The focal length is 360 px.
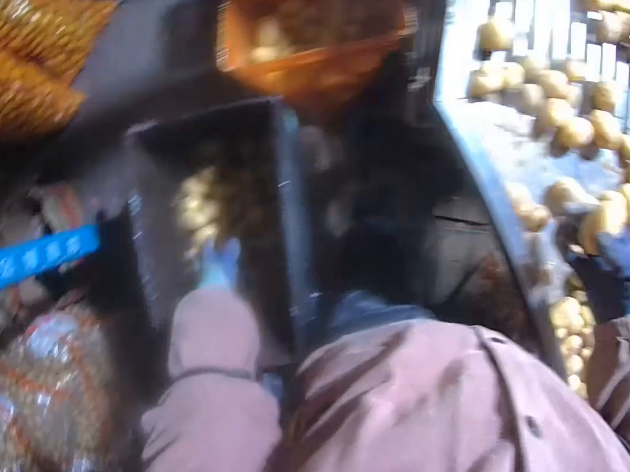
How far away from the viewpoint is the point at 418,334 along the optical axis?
1.045 ft

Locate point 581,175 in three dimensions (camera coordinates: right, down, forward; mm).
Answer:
(352, -87, 374)

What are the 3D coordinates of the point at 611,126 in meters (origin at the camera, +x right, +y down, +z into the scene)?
(0.400, -0.160, 0.347)

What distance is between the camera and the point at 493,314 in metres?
1.164

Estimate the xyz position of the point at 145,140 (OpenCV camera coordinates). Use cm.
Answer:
(-55.4, -31.6, 104.5)

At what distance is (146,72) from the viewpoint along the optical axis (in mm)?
987

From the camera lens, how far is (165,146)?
1.043 m

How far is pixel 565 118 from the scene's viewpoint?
1.167 feet

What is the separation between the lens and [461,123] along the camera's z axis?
15.25 inches

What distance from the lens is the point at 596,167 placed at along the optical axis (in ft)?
1.199

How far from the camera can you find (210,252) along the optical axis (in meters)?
0.601

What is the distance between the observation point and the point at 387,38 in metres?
0.524
